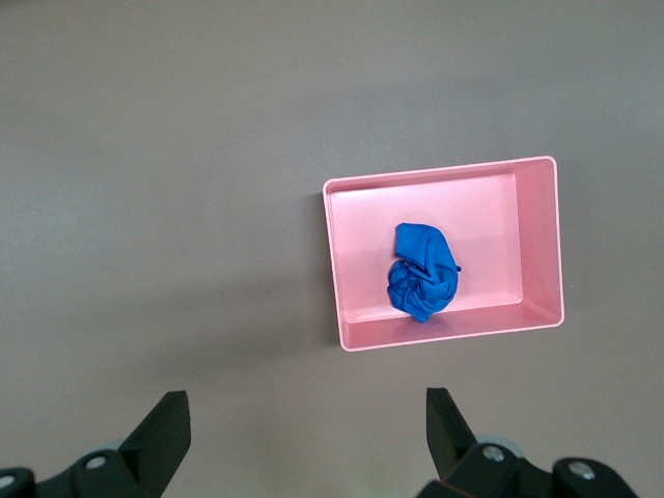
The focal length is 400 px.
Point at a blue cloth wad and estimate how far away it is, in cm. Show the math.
Position in the image: (423, 272)
Endpoints: (416, 319), (431, 227)
Apparent span = sqrt((431 - 416)^2 + (319 - 227)^2) = 93 px
Physical span ≈ 14.6 cm
Distance from the camera = focal length * physical span / apparent span = 400 * 14.6 / 93 = 62.8 cm
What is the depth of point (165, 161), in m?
0.62
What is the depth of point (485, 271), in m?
0.66
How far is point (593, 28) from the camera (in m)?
0.61
